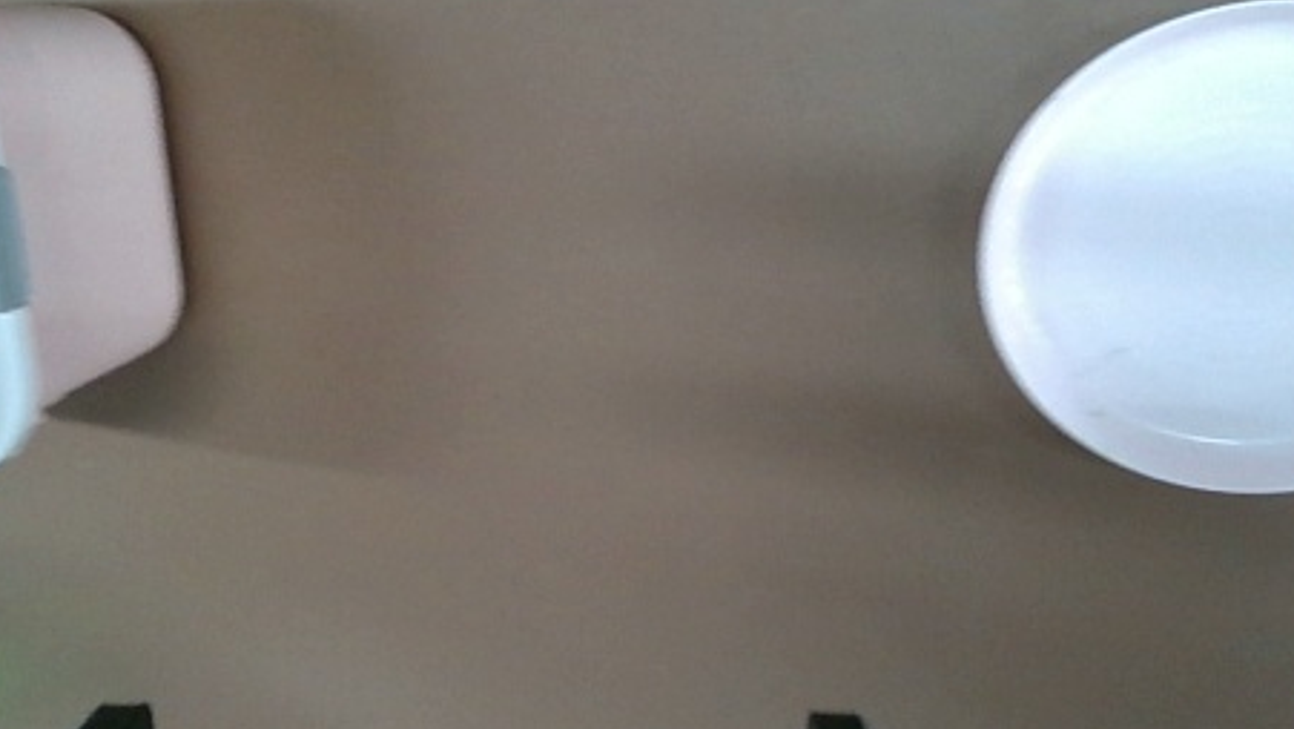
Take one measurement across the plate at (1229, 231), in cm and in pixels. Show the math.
Physical size ≈ 18.3 cm
Opposite edges: (1226, 7), (1226, 489)
Size in pixels = 489 - 7 = 482 px
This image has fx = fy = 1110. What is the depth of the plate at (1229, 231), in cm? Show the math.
Distance = focal length · physical size / size in pixels = 1110 · 18.3 / 482 = 42.1 cm
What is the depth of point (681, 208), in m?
0.510
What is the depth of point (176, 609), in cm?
72.6
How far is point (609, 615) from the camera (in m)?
0.586
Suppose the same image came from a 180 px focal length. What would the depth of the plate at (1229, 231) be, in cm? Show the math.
Distance = focal length · physical size / size in pixels = 180 · 18.3 / 482 = 6.8 cm
